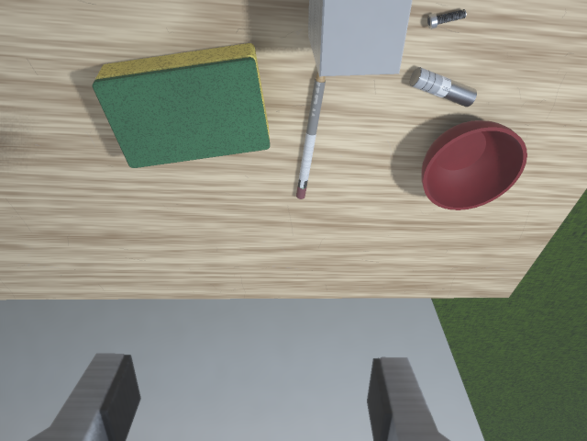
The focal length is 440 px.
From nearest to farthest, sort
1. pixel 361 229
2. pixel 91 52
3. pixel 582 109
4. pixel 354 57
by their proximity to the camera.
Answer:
pixel 354 57 < pixel 91 52 < pixel 582 109 < pixel 361 229

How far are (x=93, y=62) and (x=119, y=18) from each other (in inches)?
1.49

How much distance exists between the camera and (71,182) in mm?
364

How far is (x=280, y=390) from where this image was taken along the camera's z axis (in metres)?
0.622

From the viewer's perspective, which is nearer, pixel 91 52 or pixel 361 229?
pixel 91 52

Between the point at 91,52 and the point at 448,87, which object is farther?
the point at 448,87

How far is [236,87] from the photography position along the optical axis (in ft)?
0.942

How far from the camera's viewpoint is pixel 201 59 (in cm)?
28.5

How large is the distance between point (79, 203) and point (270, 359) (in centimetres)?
38.5

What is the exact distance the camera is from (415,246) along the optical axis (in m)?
0.455

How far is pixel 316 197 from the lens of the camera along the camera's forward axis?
0.397 m

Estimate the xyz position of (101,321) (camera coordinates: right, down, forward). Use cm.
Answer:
(-29.6, 15.5, 67.4)

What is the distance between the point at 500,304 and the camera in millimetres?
2008

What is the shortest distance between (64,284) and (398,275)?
354 millimetres

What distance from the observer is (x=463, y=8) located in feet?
0.961

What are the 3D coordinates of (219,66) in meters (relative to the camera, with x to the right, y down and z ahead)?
(-0.047, -0.097, 0.276)

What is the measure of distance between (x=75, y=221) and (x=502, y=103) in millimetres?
376
